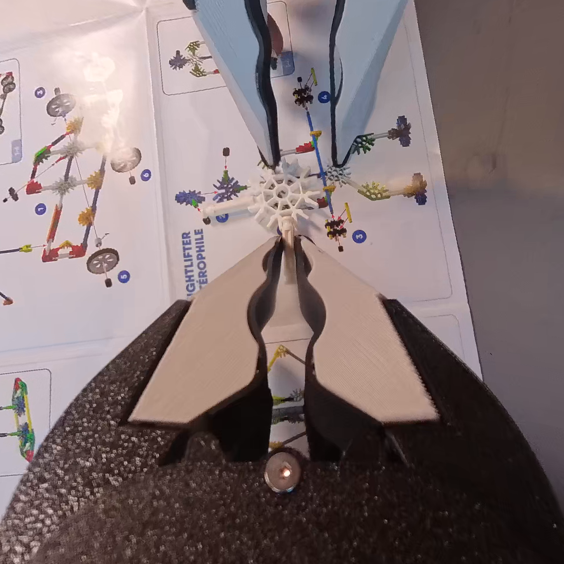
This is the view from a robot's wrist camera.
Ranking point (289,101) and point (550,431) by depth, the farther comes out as point (289,101).
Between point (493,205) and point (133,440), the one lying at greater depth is point (493,205).
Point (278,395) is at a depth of 15.4 cm.
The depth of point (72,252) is 17.6 cm.
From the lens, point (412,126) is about 15.5 cm away.
